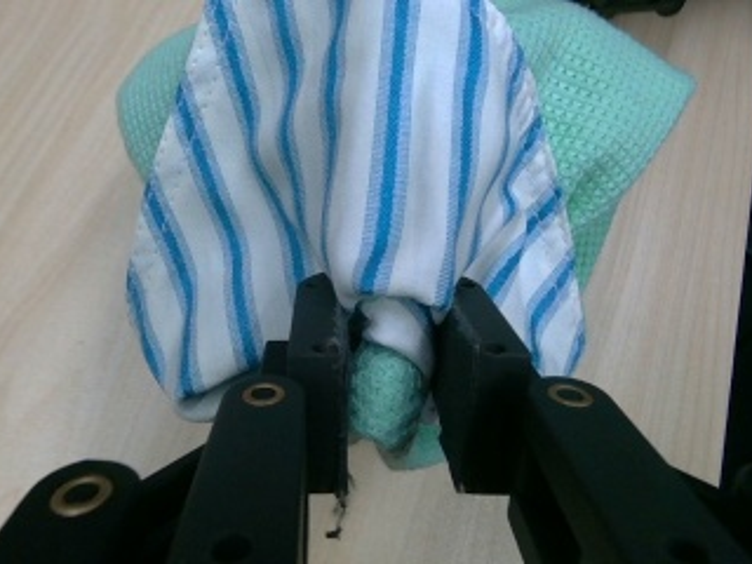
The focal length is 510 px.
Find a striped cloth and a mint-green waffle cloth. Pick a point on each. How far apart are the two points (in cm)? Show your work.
Striped cloth: pixel (353, 160), depth ≈ 8.4 cm
Mint-green waffle cloth: pixel (612, 90), depth ≈ 10.3 cm
Difference in the image plane ≈ 5.7 cm
Depth difference = 10.3 - 8.4 = 1.9 cm
Distance = sqrt(difference in the image plane^2 + depth difference^2) = sqrt(5.7^2 + 1.9^2) = 6.0 cm
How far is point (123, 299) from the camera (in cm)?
19.2
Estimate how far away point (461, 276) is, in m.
0.096
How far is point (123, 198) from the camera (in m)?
0.204
